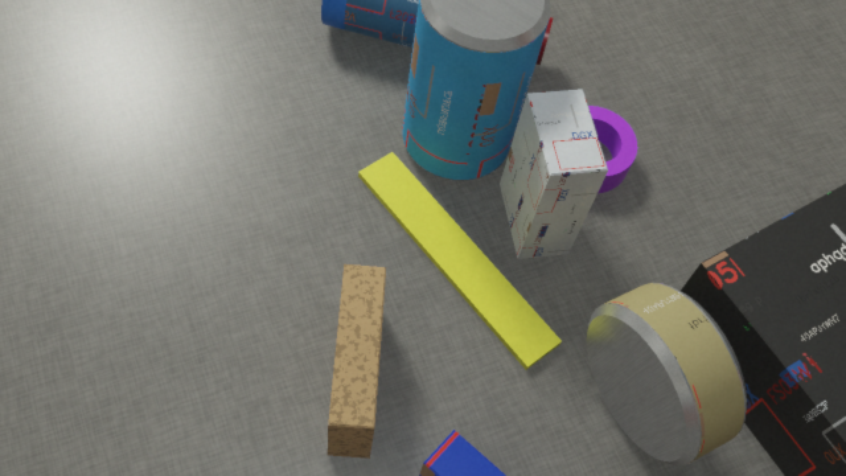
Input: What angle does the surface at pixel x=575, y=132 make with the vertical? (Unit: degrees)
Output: Around 90 degrees
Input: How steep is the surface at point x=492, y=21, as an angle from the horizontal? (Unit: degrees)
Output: Around 0 degrees
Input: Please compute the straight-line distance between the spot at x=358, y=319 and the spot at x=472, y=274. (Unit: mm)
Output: Around 91 millimetres
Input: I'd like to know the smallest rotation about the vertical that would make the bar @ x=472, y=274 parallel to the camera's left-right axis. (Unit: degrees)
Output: Around 52 degrees
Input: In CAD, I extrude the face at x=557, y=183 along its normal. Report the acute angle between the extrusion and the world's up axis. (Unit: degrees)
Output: Around 90 degrees
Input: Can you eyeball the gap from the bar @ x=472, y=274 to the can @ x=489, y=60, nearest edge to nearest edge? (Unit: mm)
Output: Around 7 millimetres
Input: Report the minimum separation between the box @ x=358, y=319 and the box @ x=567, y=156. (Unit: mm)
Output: Around 84 millimetres
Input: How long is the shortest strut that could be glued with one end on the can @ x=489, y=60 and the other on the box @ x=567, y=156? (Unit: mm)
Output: Around 8 millimetres
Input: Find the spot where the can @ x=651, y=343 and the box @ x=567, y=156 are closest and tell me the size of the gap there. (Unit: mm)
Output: Around 49 millimetres
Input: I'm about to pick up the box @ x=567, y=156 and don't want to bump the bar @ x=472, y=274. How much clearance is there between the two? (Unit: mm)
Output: Around 16 millimetres
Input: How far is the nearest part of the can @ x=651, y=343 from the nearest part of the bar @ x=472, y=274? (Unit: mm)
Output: Around 18 millimetres
